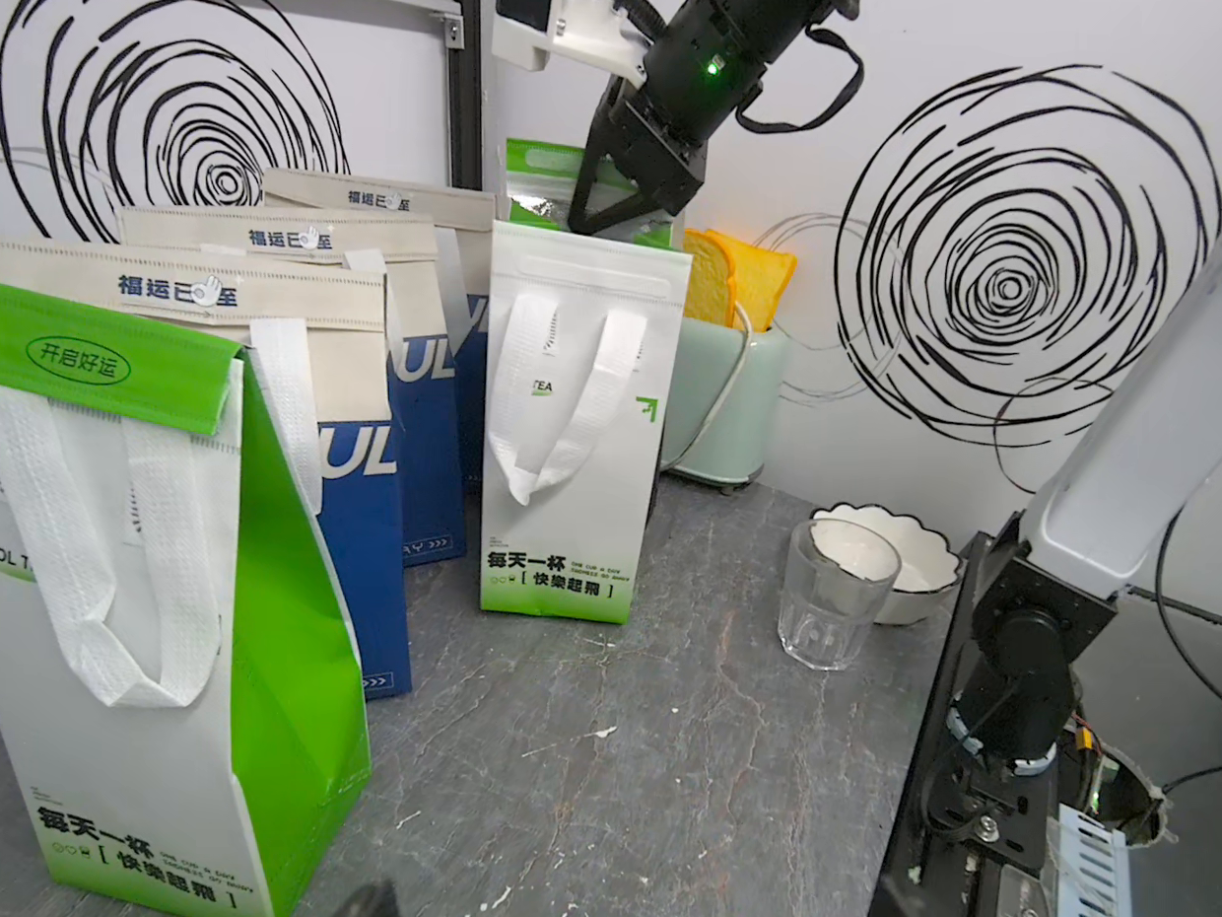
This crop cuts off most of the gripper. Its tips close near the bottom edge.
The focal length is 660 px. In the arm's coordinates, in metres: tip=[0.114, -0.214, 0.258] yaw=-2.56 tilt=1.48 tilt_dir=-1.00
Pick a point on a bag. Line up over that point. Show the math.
Bag: at (588, 298)
Spot straight below the gripper: below the picture
Gap right in the picture ≈ -0.026 m
Gap up in the picture ≈ 0.382 m
Picture right, in the arm's axes = (cos(yaw), sin(yaw)) = (cos(-2.56), sin(-2.56)) = (-0.836, -0.549)
Picture up, in the arm's axes = (-sin(yaw), cos(yaw)) = (0.549, -0.836)
Move = gap right * picture right + gap up * picture up = -0.026 * (-0.836, -0.549) + 0.382 * (0.549, -0.836) = (0.231, -0.305) m
Goal = tip + move = (0.114, -0.214) + (0.231, -0.305) = (0.345, -0.519) m
Length of the move = sqrt(0.231^2 + (-0.305)^2) = 0.383 m
Lined up before moving (within 0.02 m)? 0.383 >= 0.02, so no
